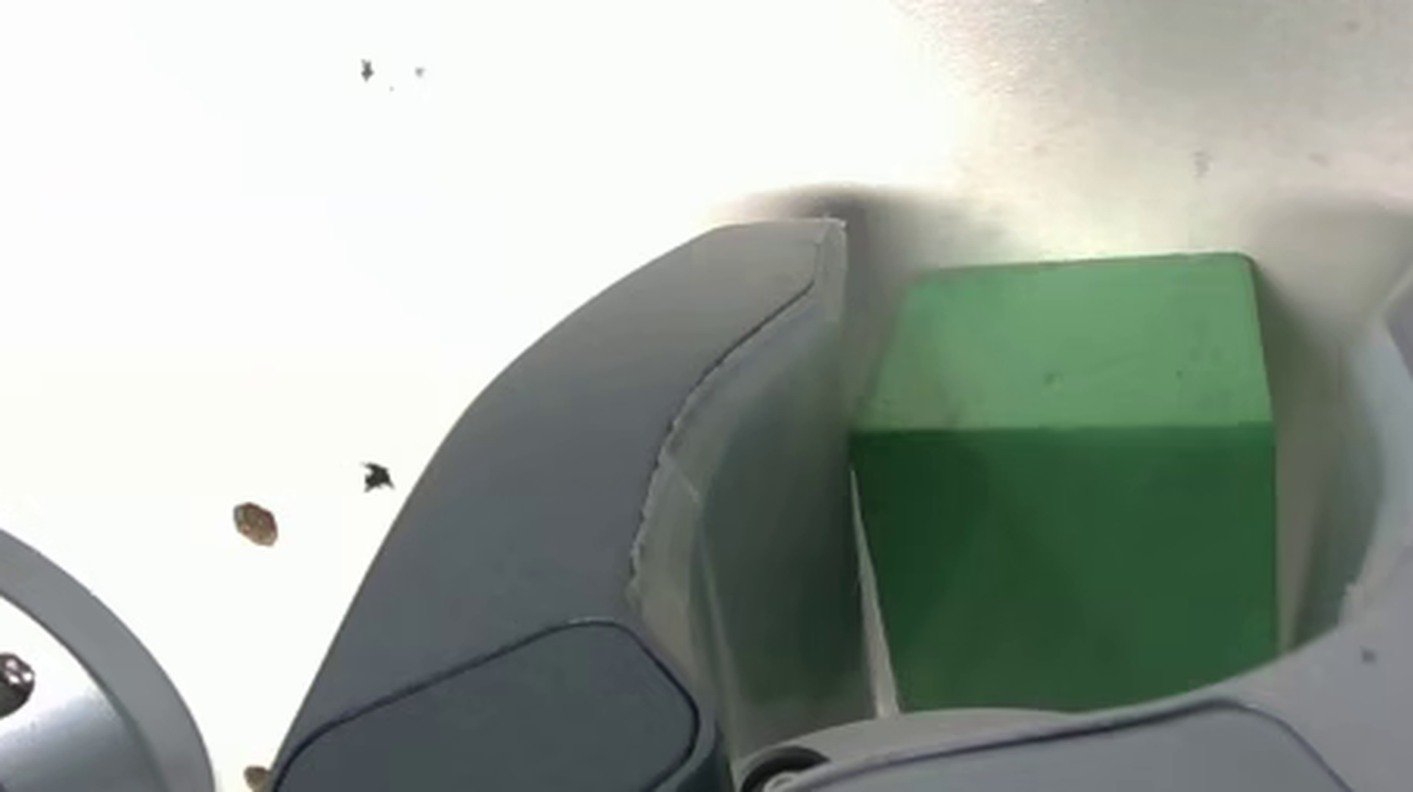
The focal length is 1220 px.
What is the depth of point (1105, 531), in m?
0.116
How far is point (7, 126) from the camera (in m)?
0.179
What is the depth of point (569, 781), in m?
0.066
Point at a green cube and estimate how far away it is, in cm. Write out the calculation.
Pixel: (1065, 431)
Edges: (861, 499), (1269, 474)
Size in pixels = sqrt((1269 - 861)^2 + (499 - 474)^2) = 409 px
True size: about 3.8 cm
Distance from the camera = focal length * true size / size in pixels = 1220 * 3.8 / 409 = 11.3 cm
